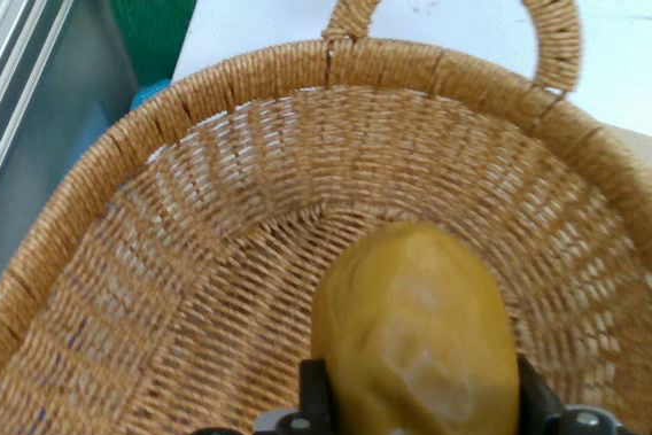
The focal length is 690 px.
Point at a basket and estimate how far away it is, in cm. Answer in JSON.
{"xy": [169, 287], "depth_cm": 33.4}
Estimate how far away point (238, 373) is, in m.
0.320
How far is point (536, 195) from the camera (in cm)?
31.9
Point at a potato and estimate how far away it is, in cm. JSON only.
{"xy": [420, 363], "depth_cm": 15.2}
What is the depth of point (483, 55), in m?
0.410
